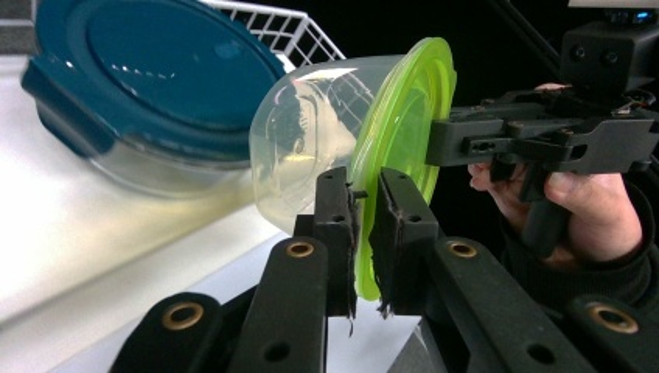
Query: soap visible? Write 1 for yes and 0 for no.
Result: 0
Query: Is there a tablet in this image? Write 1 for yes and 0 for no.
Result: 0
